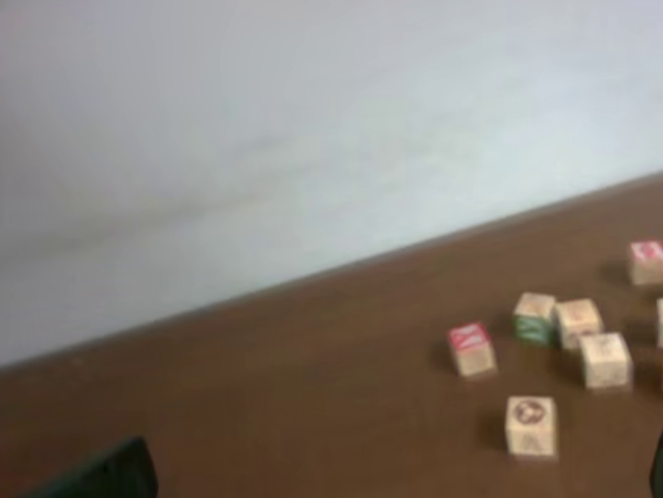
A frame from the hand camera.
(1) I want to know how far the red-marked cube @ (470, 336) is from the camera.
Solution: ~17.3 inches.
(2) What gripper opening do I need for the red-marked cube @ (470, 336)?
Solution: ~1.3 inches.
